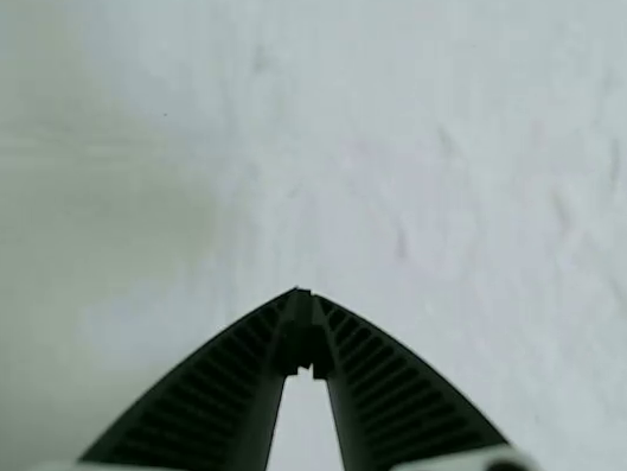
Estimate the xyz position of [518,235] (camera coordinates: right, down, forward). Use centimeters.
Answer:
(7.1, 0.0, 18.2)

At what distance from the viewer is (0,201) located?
0.21 m

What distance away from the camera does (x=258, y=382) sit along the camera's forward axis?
98 mm

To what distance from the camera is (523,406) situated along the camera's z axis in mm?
183

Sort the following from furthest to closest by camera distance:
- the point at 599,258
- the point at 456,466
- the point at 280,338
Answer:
the point at 599,258, the point at 280,338, the point at 456,466

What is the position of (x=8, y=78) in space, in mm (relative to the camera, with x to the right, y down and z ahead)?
(-115, -59, 208)

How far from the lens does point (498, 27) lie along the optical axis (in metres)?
0.18

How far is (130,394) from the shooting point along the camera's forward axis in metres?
0.20

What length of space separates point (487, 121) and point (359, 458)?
135mm

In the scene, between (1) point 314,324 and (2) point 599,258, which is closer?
(1) point 314,324

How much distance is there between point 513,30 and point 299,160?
0.285ft

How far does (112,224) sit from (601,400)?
184mm

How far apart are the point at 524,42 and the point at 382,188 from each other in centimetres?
7.0

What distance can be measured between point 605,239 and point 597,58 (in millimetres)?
61

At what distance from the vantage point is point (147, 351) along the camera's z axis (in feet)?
0.66

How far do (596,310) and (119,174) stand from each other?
17.6 cm

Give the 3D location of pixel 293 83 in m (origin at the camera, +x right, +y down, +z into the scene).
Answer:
(-0.007, -0.055, 0.193)

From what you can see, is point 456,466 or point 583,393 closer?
point 456,466

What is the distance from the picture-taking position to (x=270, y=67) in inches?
7.63

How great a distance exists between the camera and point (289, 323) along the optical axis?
4.57 inches

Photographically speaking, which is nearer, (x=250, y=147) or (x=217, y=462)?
(x=217, y=462)

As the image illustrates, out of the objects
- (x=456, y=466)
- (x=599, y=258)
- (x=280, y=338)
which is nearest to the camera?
(x=456, y=466)

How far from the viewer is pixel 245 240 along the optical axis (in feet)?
0.64
